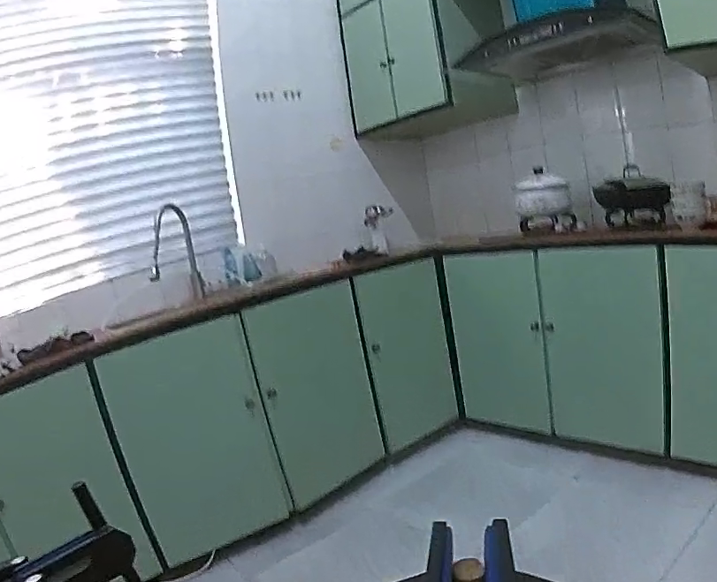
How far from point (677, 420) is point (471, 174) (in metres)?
1.609

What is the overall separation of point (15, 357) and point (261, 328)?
78.1 centimetres

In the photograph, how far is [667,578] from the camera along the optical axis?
1003 mm

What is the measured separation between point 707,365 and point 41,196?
2316 mm

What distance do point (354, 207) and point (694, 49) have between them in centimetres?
165.9

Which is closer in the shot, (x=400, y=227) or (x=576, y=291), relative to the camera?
(x=576, y=291)

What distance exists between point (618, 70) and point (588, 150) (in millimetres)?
382

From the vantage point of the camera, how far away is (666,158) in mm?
1823

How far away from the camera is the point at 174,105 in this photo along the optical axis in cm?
207.3

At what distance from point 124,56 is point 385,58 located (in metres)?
1.126

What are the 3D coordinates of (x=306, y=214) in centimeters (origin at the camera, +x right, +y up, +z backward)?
(-23.9, 34.8, -242.8)

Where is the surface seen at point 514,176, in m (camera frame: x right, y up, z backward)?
(0.705, 0.555, -2.434)

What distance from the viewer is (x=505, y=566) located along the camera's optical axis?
91 millimetres

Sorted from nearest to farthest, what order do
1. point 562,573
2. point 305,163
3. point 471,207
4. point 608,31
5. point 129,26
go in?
point 562,573 < point 608,31 < point 129,26 < point 305,163 < point 471,207

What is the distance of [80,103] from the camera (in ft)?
6.045

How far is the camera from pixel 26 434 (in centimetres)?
126.5

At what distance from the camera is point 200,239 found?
7.009ft

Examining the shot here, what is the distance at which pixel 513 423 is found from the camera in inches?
79.84

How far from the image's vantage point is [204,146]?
2.153 metres

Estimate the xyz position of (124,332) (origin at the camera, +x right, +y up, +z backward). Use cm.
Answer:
(-68.6, -9.1, -147.9)

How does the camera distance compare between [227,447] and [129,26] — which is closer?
[227,447]

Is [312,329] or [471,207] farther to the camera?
[471,207]

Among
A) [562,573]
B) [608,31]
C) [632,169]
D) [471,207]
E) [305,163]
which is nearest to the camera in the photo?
[562,573]
